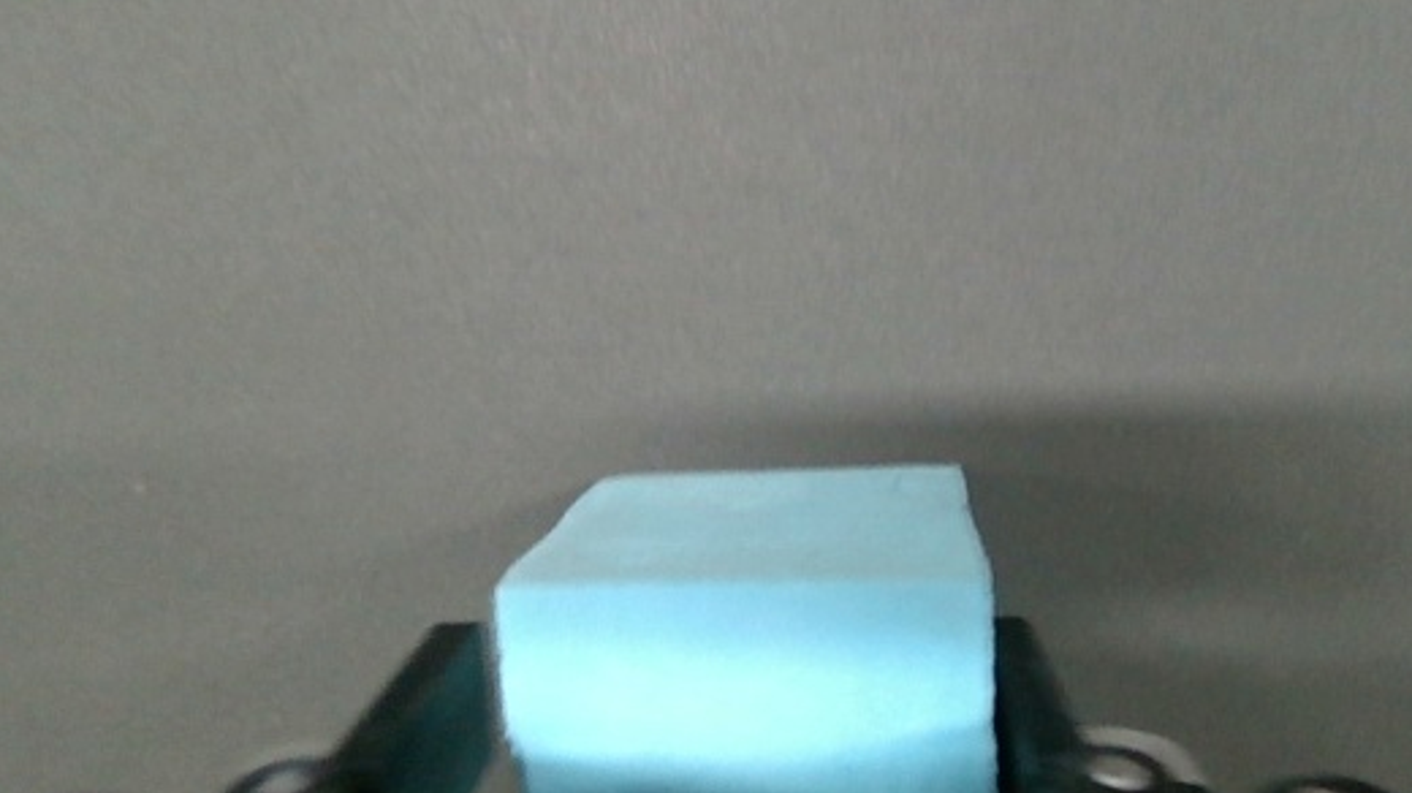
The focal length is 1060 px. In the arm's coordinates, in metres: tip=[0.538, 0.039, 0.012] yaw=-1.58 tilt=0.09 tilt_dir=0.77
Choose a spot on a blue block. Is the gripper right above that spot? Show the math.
Blue block: at (739, 664)
Going straight down, the gripper lands at: (735, 705)
Offset right in the image ≈ 0.007 m
Offset up in the image ≈ 0.023 m
Image right, in the arm's axes = (cos(yaw), sin(yaw)) = (cos(-1.58), sin(-1.58)) = (-0.009, -1.000)
Image up, in the arm's axes = (-sin(yaw), cos(yaw)) = (1.000, -0.009)
Move = offset right × image right + offset up × image up = 0.007 × (-0.009, -1.000) + 0.023 × (1.000, -0.009) = (0.023, -0.007) m
Goal = tip + move = (0.538, 0.039) + (0.023, -0.007) = (0.561, 0.032) m
Length of the move = √(0.023² + (-0.007)²) = 0.024 m
Lined up (within 0.02 m)? 0.024 ≥ 0.02, so no
